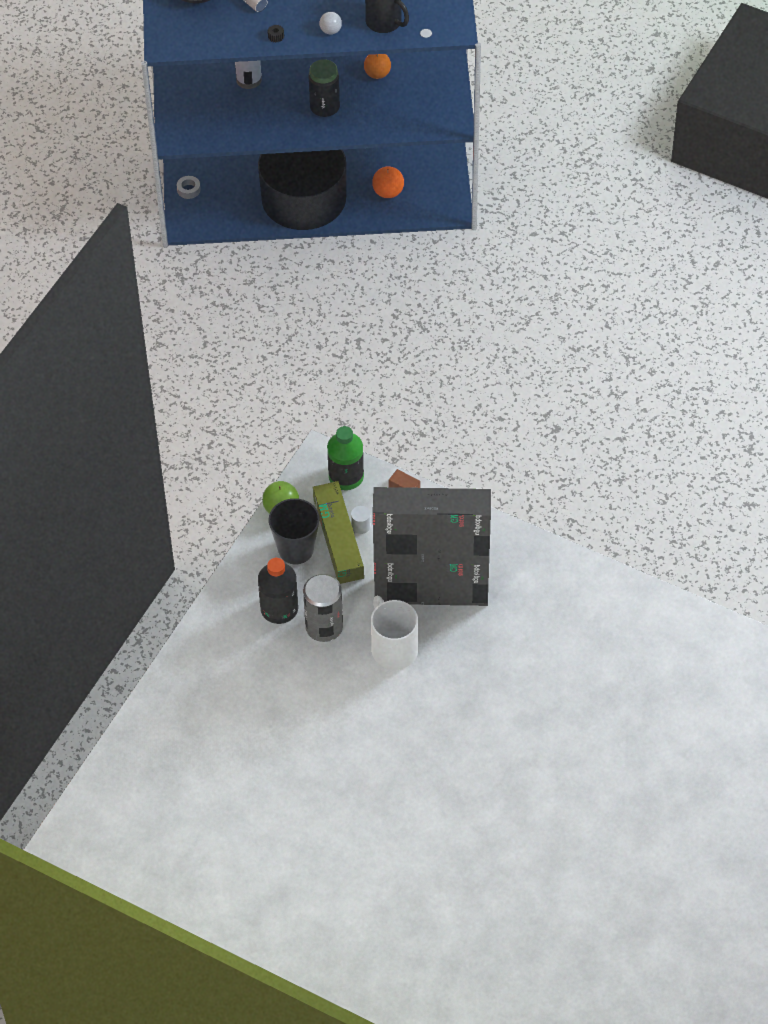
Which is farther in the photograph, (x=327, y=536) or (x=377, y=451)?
(x=377, y=451)

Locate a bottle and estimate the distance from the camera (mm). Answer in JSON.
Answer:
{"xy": [345, 459], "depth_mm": 4983}

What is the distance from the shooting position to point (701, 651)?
4854mm

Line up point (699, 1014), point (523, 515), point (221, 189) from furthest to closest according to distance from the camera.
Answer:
1. point (221, 189)
2. point (523, 515)
3. point (699, 1014)

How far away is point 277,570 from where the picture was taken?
4798 mm

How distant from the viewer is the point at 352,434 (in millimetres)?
4966

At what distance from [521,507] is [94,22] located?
174.2cm

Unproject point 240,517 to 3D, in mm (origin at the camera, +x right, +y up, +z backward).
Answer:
(-303, -12, -5920)

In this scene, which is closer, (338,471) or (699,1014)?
(699,1014)

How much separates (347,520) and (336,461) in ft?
0.357

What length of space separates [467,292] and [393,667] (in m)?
1.625

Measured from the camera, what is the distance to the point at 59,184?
254.28 inches

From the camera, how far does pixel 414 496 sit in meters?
4.709

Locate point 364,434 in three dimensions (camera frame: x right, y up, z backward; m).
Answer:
(-0.042, 0.167, -6.040)

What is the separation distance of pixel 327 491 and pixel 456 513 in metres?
0.392

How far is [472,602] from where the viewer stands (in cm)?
490.5

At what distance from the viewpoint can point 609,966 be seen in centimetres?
451.6

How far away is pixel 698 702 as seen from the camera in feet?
15.735

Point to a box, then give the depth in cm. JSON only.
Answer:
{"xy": [338, 532], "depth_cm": 495.7}
